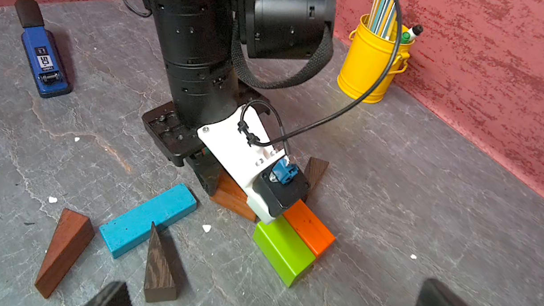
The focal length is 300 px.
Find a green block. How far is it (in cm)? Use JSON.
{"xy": [278, 241], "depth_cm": 29.8}
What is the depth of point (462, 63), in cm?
53.4
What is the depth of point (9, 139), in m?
0.344
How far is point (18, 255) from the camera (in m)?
0.268
